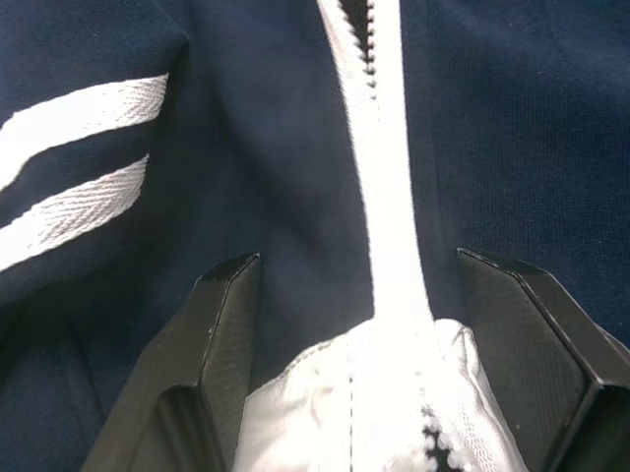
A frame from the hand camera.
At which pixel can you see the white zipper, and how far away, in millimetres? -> x=389, y=197, 100 millimeters
